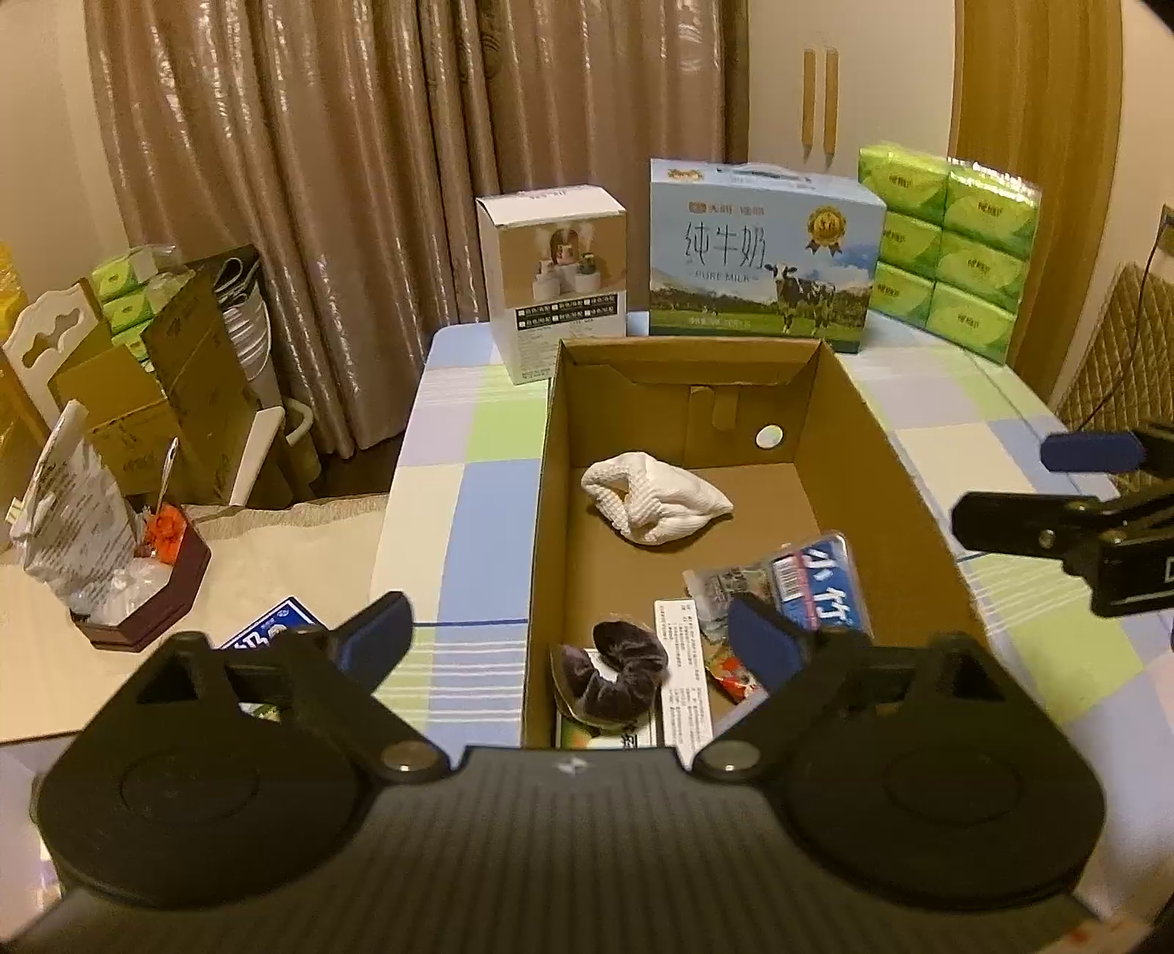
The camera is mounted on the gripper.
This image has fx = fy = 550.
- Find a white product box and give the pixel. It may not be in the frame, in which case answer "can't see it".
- (555, 279)
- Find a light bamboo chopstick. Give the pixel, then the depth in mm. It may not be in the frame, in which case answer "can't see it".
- can't see it
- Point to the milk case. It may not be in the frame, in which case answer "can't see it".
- (763, 253)
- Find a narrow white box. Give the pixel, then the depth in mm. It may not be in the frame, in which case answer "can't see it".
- (686, 682), 290 mm
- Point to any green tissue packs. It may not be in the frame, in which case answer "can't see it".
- (946, 245)
